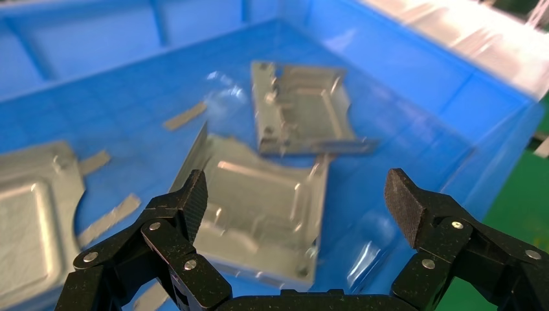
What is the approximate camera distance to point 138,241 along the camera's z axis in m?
0.104

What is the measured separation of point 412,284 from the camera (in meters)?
0.076

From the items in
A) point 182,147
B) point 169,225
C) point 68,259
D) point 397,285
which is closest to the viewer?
point 397,285

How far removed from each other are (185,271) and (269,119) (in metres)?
0.183

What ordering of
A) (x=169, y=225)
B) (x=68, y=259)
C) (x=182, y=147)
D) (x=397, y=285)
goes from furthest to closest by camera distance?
(x=182, y=147) → (x=68, y=259) → (x=169, y=225) → (x=397, y=285)

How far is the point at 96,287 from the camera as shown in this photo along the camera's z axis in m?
0.079

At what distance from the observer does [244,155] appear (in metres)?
0.241

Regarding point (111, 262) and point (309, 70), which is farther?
point (309, 70)

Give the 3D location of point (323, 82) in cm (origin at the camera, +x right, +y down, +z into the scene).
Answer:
(5.4, -8.5, 31.5)

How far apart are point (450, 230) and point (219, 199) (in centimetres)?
15.5

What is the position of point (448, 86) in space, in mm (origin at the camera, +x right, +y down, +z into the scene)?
(183, -76, 295)

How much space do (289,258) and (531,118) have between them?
25.6 centimetres

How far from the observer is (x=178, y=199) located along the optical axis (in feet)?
0.409

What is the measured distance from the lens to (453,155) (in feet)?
0.925

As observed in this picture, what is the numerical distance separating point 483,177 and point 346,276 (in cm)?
12.5

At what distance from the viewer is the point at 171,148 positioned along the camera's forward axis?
0.790 feet

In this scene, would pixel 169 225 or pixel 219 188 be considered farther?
pixel 219 188

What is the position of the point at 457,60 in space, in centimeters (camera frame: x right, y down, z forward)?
(18.2, -9.8, 27.9)

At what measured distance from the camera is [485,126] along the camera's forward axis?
28.6 centimetres

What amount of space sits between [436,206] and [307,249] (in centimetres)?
9.5

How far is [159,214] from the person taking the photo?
0.376ft

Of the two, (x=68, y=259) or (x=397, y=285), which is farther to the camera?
(x=68, y=259)
